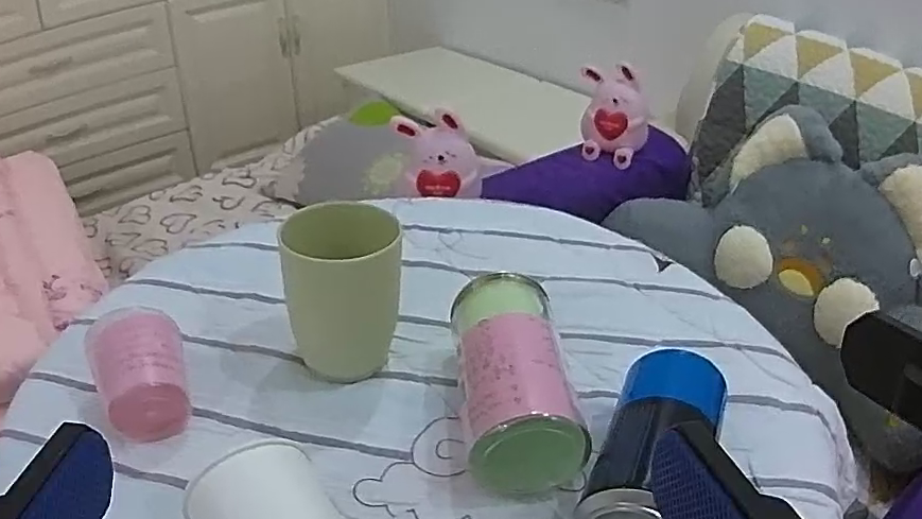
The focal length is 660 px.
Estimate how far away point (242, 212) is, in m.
1.557
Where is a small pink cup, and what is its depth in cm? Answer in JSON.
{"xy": [138, 376], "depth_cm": 37.2}
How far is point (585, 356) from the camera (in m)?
0.436
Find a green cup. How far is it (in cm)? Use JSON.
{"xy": [342, 288], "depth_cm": 39.0}
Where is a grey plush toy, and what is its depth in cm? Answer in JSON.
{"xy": [817, 254], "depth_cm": 74.8}
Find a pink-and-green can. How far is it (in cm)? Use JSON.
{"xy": [515, 386], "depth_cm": 33.0}
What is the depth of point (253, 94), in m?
2.169
